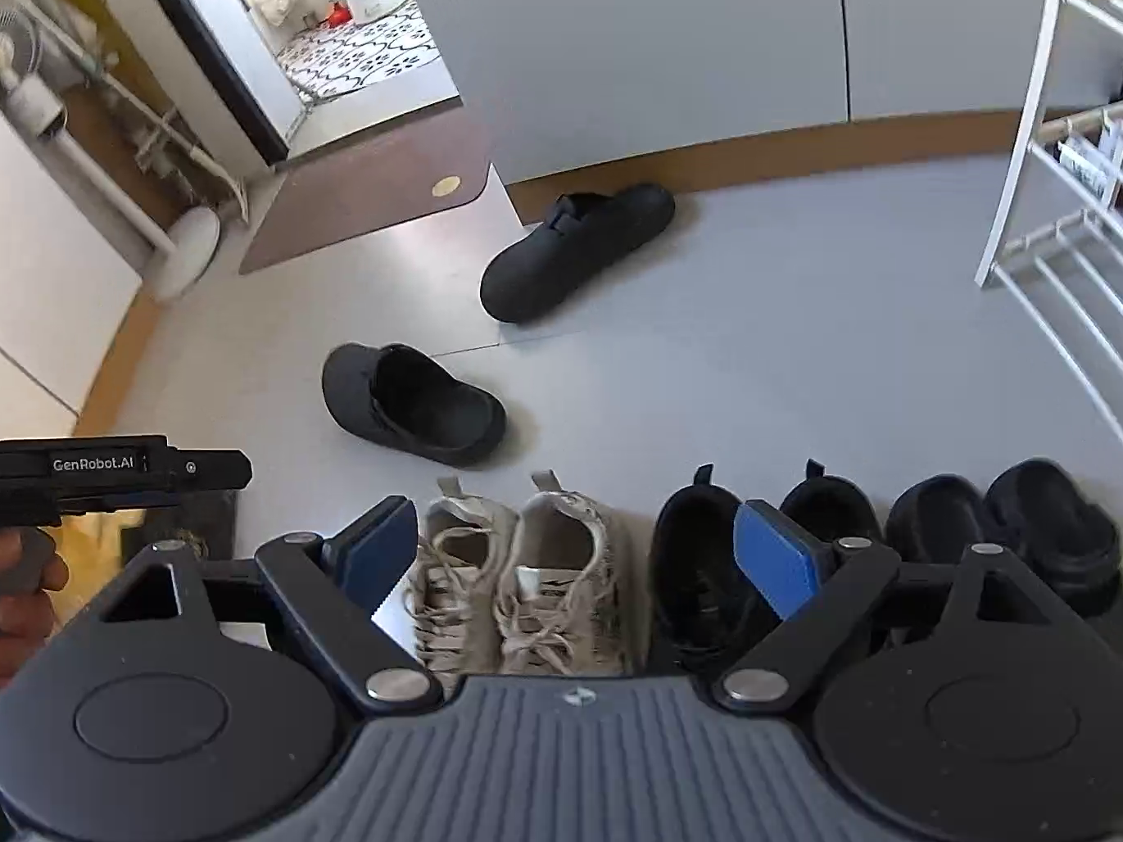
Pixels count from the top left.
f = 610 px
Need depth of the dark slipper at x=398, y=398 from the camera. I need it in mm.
It's about 716 mm away.
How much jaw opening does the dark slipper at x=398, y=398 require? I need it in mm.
Looks like 117 mm.
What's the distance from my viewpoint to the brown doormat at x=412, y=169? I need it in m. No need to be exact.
1.14 m from the camera.
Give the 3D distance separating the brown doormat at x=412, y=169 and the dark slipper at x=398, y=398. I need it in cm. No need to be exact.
Around 62 cm.
